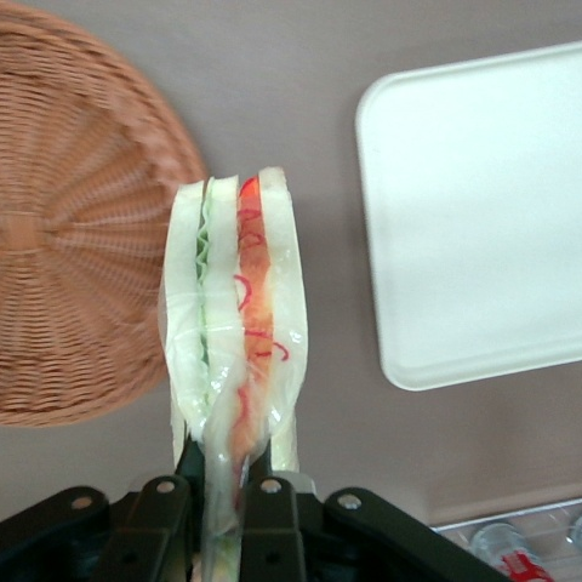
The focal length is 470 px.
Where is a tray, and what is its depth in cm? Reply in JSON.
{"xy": [519, 206], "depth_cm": 39.2}
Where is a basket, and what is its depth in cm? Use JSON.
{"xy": [11, 232], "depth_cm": 36.1}
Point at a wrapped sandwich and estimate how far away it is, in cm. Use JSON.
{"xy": [237, 329], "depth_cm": 15.5}
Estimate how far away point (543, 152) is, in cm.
38.0
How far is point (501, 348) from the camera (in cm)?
43.1
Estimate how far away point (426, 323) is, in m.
0.418
